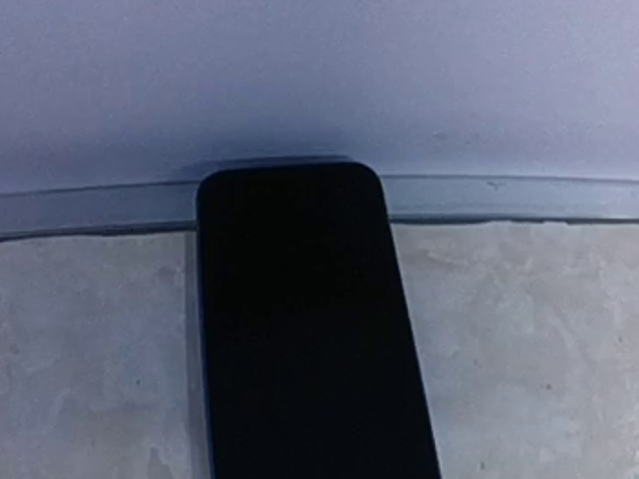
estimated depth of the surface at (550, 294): 236 mm
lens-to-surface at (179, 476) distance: 195 mm
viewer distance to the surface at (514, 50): 217 mm
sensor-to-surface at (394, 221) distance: 253 mm
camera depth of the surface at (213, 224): 233 mm
